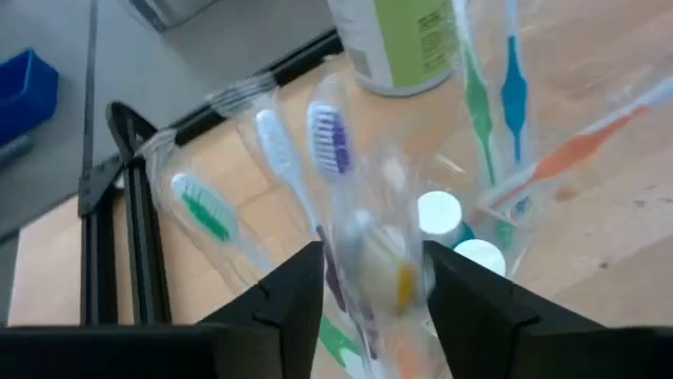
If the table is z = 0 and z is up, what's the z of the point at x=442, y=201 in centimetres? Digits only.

9.6

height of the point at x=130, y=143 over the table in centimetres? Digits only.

3.2

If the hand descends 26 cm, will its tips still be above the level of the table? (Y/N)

N

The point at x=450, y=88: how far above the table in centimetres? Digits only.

0.0

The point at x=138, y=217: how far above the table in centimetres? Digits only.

1.7

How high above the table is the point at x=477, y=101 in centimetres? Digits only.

9.0

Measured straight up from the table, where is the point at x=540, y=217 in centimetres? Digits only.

0.0

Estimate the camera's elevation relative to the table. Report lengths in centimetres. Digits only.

24.9

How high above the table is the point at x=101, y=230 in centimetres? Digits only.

1.6

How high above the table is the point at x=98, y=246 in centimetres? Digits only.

1.7

